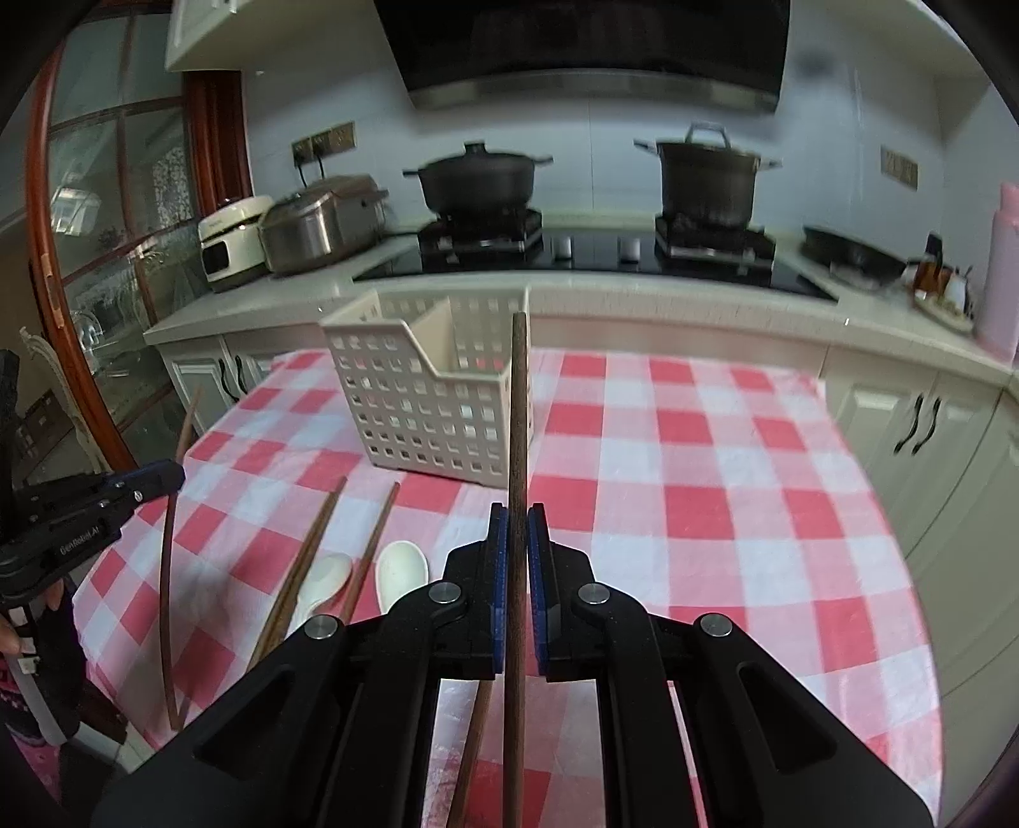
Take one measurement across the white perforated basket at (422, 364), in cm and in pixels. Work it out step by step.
True size ~ 15.7 cm
Edges: (406, 470), (426, 292)
Size in pixels = sqrt((426 - 406)**2 + (470 - 292)**2) = 179 px
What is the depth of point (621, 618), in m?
0.068
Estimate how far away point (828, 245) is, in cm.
61.5
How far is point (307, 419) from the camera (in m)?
0.437
